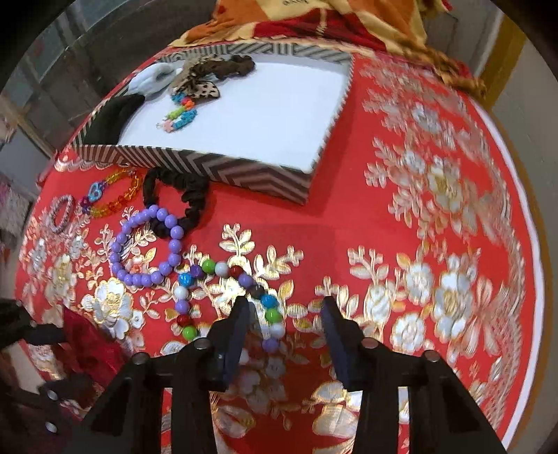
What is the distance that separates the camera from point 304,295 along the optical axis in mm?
128

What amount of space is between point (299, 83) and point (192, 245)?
214 mm

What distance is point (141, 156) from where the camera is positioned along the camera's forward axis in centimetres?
14.1

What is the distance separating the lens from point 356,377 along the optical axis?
2.48 inches

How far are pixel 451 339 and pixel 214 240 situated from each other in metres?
0.187

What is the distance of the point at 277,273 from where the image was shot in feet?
0.437

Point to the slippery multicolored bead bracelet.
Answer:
(223, 290)

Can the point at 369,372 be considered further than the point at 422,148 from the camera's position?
No

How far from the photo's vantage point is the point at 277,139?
0.542 ft

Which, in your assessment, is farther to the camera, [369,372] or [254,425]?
[254,425]

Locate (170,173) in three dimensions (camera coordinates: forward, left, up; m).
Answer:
(0.151, 0.090, 0.060)

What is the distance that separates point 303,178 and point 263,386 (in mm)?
124

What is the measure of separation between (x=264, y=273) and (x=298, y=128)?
0.129 metres

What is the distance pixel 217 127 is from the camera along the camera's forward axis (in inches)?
6.86

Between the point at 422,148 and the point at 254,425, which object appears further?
the point at 422,148

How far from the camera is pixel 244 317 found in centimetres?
10.6

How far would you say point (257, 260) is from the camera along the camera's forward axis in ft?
0.447

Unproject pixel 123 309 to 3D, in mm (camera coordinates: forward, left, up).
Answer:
(126, 120, -47)
